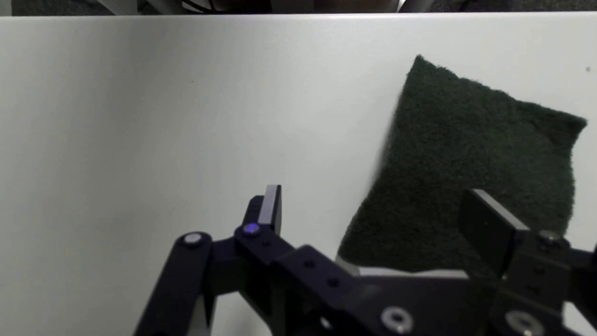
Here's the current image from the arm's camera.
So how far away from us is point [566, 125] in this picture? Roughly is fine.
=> 21 centimeters.
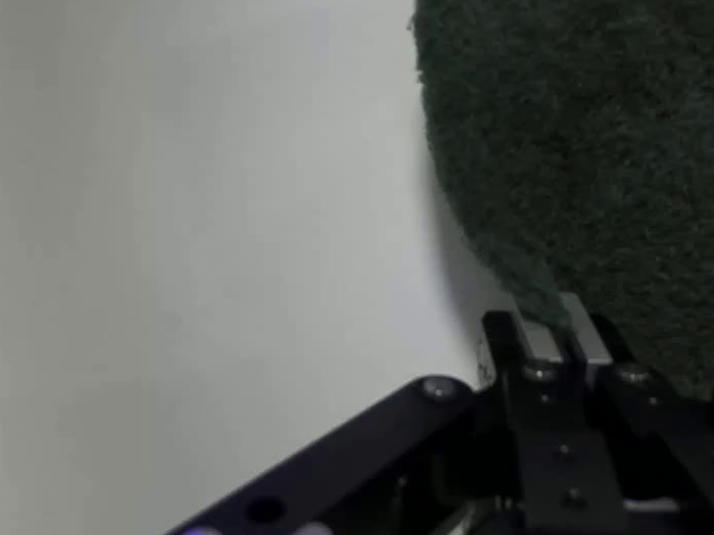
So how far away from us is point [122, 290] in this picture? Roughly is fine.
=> 19 centimeters.
